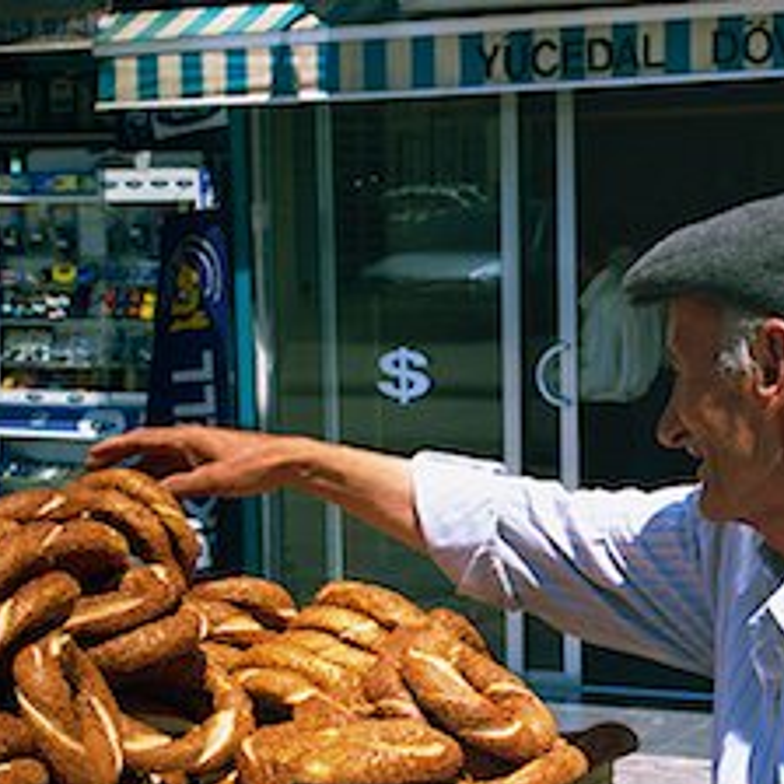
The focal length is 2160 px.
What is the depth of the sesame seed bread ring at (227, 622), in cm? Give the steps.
Opposite edges: (192, 606), (275, 629)
True size ≈ 12.1 cm
Size in the image = √((275 - 192)² + (629 - 606)²) = 86 px
Distance from the camera = focal length × true size / size in the image = 2160 × 12.1 / 86 = 303.9 cm
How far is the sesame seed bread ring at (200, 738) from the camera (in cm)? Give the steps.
Opposite edges: (126, 766), (247, 695)
True size ≈ 17.5 cm
Size in the image = √((247 - 126)² + (766 - 695)²) = 140 px
Distance from the camera = focal length × true size / size in the image = 2160 × 17.5 / 140 = 270.0 cm
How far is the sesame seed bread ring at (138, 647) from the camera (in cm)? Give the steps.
Opposite edges: (100, 671), (204, 622)
True size ≈ 14.4 cm
Size in the image = √((204 - 100)² + (671 - 622)²) = 115 px
Distance from the camera = focal length × true size / size in the image = 2160 × 14.4 / 115 = 270.5 cm
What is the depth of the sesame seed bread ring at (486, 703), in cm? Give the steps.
Opposite edges: (403, 647), (546, 752)
True size ≈ 22.6 cm
Size in the image = √((546 - 403)² + (752 - 647)²) = 177 px
Distance from the camera = focal length × true size / size in the image = 2160 × 22.6 / 177 = 275.8 cm
